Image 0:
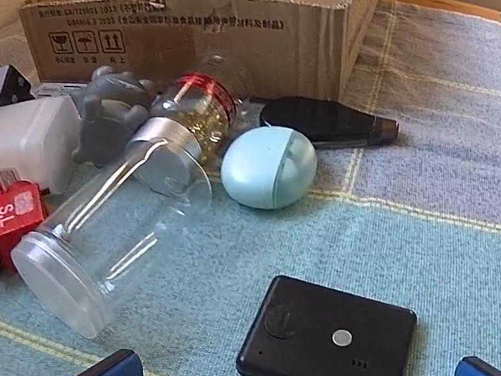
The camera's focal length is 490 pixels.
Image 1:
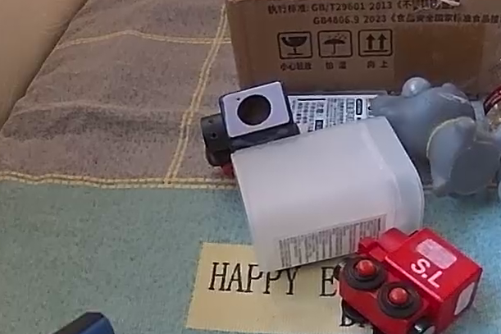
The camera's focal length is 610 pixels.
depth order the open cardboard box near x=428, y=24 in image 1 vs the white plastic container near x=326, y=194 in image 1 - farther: open cardboard box
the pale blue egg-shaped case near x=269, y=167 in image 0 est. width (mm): 51
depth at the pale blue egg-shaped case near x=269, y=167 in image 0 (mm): 250
